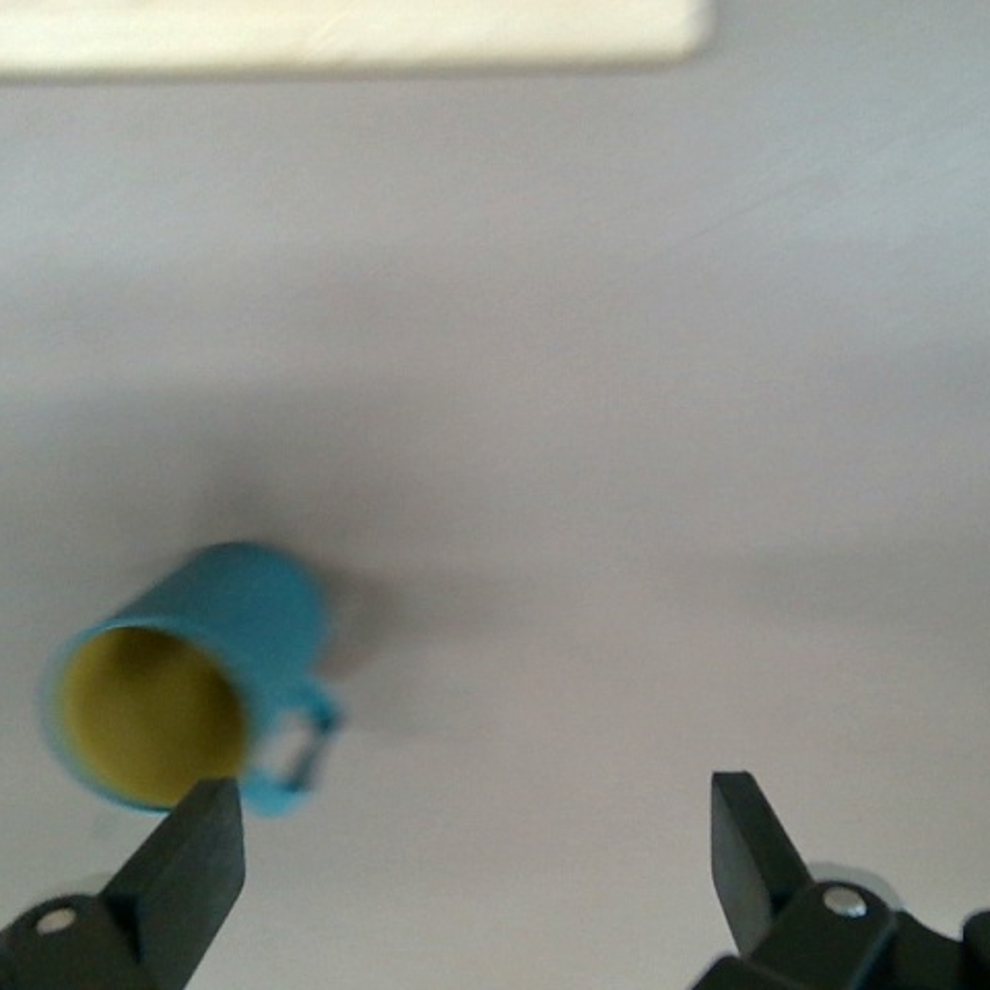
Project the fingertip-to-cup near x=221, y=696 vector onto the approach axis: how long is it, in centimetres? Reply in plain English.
Approx. 17.6 centimeters.
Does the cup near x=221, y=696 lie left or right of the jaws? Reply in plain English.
Left, I think.
